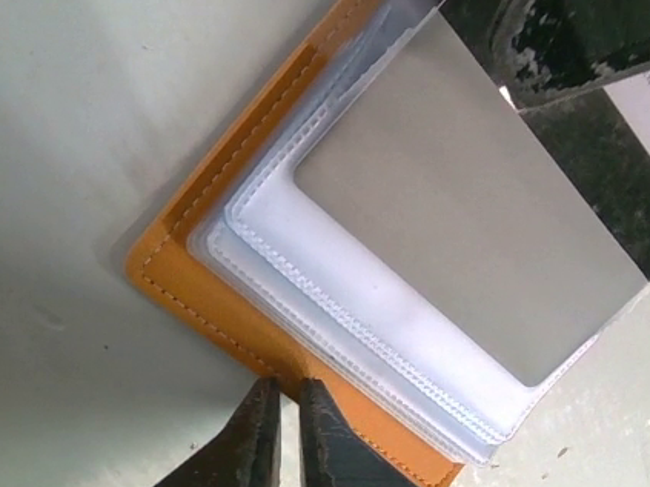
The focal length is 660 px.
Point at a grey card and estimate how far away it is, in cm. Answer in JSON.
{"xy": [434, 175], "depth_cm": 13.2}
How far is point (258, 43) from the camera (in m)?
0.128
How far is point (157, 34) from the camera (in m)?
0.120
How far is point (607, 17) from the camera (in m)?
0.086
